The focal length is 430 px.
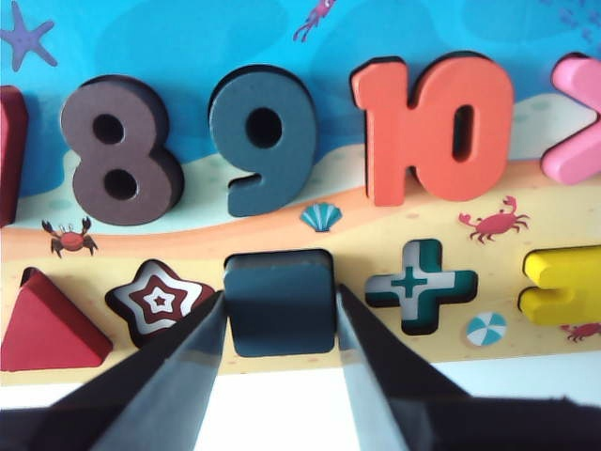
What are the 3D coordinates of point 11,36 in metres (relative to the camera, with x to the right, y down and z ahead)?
(-0.080, -0.051, 0.116)

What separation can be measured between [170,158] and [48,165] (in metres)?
0.038

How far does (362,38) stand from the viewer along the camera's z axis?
116mm

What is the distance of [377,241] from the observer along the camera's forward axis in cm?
14.0

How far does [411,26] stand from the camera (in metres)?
0.115

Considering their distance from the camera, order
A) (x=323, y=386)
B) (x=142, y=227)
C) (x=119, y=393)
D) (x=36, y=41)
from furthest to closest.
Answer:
(x=323, y=386)
(x=142, y=227)
(x=36, y=41)
(x=119, y=393)

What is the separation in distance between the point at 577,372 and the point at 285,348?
0.116 m

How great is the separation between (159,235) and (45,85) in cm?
5.3

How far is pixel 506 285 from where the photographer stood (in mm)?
146

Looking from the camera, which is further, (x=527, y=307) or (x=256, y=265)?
(x=527, y=307)

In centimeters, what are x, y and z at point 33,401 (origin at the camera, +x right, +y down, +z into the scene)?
(-10.7, 7.0, 16.8)

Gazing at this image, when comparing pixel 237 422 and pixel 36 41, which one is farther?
pixel 237 422

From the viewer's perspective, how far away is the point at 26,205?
0.134m

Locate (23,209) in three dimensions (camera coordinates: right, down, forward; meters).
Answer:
(-0.089, -0.005, 0.135)

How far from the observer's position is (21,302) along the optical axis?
0.457ft

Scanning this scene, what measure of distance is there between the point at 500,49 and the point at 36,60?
12.8cm

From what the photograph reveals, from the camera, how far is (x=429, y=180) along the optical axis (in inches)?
4.92

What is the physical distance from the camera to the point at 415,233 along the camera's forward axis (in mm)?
139

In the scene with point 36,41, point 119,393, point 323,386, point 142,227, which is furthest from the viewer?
point 323,386

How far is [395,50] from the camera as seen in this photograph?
11.8 cm

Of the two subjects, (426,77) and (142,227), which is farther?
(142,227)

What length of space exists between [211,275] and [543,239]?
11.0 centimetres

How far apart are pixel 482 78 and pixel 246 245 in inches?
3.35
